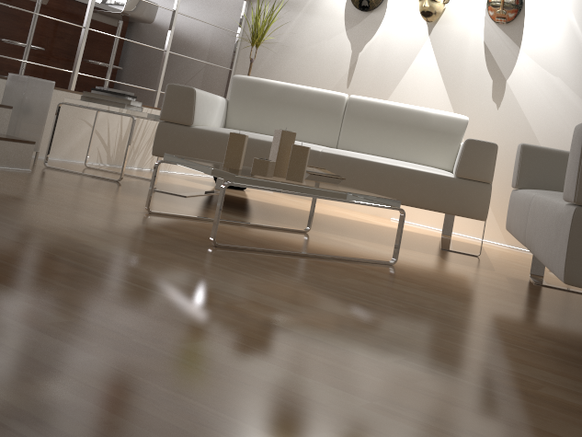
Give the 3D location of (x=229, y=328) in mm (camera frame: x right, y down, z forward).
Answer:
(-123, 217, 1750)

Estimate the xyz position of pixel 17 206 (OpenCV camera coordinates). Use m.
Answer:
(-0.94, -0.05, 2.93)

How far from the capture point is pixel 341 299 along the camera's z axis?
231 centimetres

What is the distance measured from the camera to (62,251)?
2.25 metres

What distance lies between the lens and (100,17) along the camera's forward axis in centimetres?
658

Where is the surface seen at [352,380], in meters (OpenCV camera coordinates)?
(0.11, 0.28, 1.54)

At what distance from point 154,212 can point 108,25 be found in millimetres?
4018

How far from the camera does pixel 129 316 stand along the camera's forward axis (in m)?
1.71

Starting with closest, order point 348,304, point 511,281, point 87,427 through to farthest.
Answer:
1. point 87,427
2. point 348,304
3. point 511,281

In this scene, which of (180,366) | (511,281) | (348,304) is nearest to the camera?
(180,366)

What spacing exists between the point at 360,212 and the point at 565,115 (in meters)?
1.60

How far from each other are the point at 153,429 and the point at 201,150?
3.20 metres

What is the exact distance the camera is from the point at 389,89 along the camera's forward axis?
5.67 meters

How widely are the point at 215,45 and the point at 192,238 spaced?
157 inches

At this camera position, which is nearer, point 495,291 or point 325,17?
point 495,291

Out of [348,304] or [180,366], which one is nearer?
[180,366]

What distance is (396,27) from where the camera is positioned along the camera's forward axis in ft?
18.5

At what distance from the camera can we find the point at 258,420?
1247 mm

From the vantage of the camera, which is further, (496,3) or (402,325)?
(496,3)

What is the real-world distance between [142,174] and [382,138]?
5.60ft

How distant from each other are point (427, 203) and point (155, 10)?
137 inches

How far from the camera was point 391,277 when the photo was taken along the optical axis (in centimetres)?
290

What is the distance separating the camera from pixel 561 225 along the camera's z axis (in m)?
2.04
